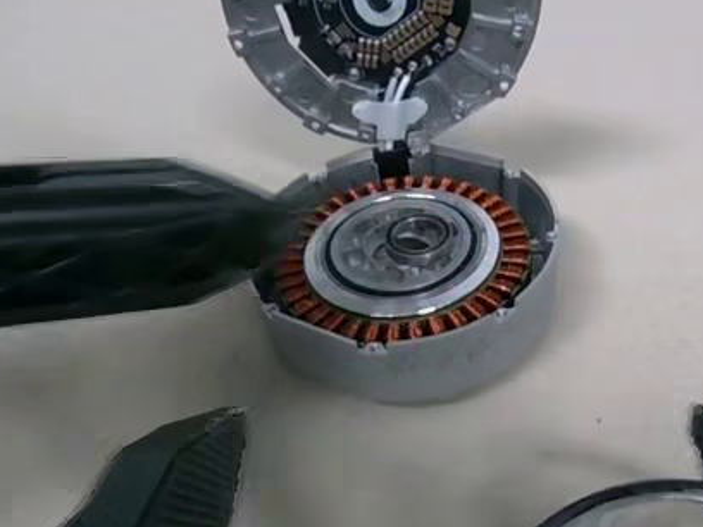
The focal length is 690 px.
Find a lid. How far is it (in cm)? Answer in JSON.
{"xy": [385, 40], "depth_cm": 20.9}
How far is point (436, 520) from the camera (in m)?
0.171
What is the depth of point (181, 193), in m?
0.140
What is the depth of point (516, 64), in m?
0.207
